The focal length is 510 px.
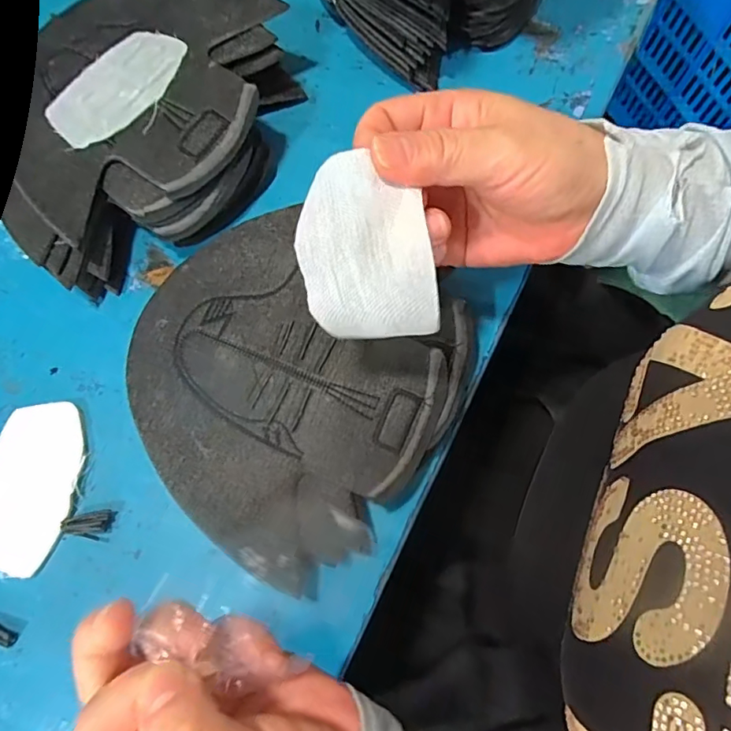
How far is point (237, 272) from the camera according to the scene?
301mm

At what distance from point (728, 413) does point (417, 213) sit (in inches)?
5.13

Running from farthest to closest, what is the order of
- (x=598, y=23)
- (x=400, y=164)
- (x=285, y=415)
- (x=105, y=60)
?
(x=598, y=23), (x=105, y=60), (x=285, y=415), (x=400, y=164)

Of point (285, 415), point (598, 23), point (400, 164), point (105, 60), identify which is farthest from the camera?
point (598, 23)

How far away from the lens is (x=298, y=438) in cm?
27.2

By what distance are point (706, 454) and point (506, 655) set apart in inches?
10.40

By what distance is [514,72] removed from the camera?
0.378 meters

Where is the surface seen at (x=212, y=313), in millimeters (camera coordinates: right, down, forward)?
(-90, -30, 296)

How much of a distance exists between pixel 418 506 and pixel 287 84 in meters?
0.310

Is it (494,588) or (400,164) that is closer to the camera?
(400,164)

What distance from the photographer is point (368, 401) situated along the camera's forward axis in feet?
0.907

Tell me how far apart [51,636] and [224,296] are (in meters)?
0.211

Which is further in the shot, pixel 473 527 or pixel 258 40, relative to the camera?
pixel 473 527

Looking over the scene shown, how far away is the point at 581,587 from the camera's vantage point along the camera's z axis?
7.66 inches

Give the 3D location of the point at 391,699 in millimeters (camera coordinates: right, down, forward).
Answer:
(21, 262, 397)

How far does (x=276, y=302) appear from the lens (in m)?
0.292

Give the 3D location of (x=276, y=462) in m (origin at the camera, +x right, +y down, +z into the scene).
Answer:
(-0.047, 0.052, 0.269)

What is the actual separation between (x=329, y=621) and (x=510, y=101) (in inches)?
10.60

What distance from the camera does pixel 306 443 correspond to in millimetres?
271

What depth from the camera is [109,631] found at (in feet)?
0.582

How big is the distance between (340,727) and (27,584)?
0.666 ft

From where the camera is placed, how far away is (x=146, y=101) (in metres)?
0.319

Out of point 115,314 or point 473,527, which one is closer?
point 115,314
